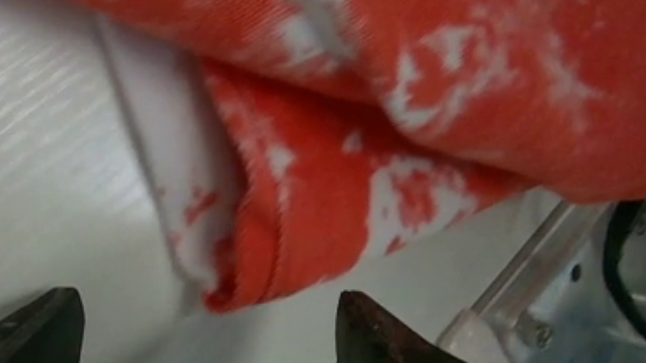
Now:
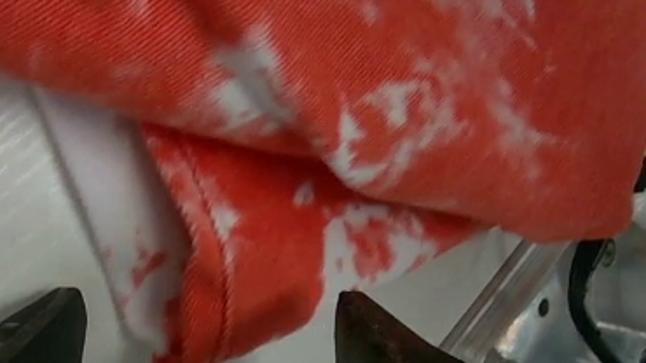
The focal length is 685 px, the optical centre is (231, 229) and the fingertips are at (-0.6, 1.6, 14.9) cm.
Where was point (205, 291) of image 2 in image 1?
[259, 228]
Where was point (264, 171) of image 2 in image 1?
[315, 118]
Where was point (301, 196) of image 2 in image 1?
[349, 144]
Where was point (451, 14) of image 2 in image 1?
out of view
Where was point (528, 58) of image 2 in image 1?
[578, 12]
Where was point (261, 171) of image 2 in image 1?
[312, 117]
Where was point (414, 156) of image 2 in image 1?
[466, 101]
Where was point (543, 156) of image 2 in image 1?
[590, 110]
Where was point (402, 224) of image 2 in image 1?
[445, 178]
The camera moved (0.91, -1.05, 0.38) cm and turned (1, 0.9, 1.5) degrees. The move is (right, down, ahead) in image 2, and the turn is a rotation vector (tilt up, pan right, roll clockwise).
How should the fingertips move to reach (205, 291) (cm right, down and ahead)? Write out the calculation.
Same point in image 1: (259, 228)
Lens distortion: small
Corrected for the turn = (259, 228) rotated by (-1, -0.9, -1.5) degrees = (248, 239)
Parallax in y = 239 - 291 = -52 px
Pixels from centre = 239 - 229 = 10 px
Depth = (focal length * move down - pixels from centre * move ahead) / parallax = (685 * (-1.05) - 10 * 0.38) / (-52) = (-719.25 - 3.8) / (-52) = -723.05 / (-52) = 13.9 cm
Right of the camera = (x - centre x) * depth / focal length = (205 - 231) * 13.9 / 685 = -0.5 cm
Down from the camera = (y - centre y) * depth / focal length = (291 - 229) * 13.9 / 685 = 1.3 cm
Offset = (right, down, depth) - fingertips = (-0.5, 1.3, 13.9) - (-0.6, 1.6, 14.9) = (0.1, -0.3, -1.0) cm
Between the fingers? maybe
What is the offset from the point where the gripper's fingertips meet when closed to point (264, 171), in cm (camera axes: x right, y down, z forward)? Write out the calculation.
Same point in image 1: (315, 118)
Lens distortion: small
Corrected for the turn = (315, 118) rotated by (-1, -0.9, -1.5) degrees = (301, 128)
Parallax in y = 128 - 171 = -43 px
Pixels from centre = 128 - 229 = -101 px
Depth = (focal length * move down - pixels from centre * move ahead) / parallax = (685 * (-1.05) - (-101) * 0.38) / (-43) = (-719.25 - (-38.38)) / (-43) = -680.87 / (-43) = 15.8 cm
Right of the camera = (x - centre x) * depth / focal length = (264 - 231) * 15.8 / 685 = 0.8 cm
Down from the camera = (y - centre y) * depth / focal length = (171 - 229) * 15.8 / 685 = -1.3 cm
Offset = (right, down, depth) - fingertips = (0.8, -1.3, 15.8) - (-0.6, 1.6, 14.9) = (1.4, -2.9, 0.9) cm
Between the fingers? no
